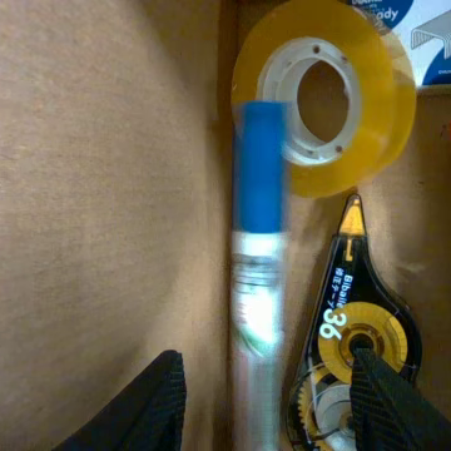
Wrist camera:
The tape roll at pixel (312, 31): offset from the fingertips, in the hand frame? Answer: Travel 1.2 cm to the right, 7.1 cm up and 5.7 cm forward.
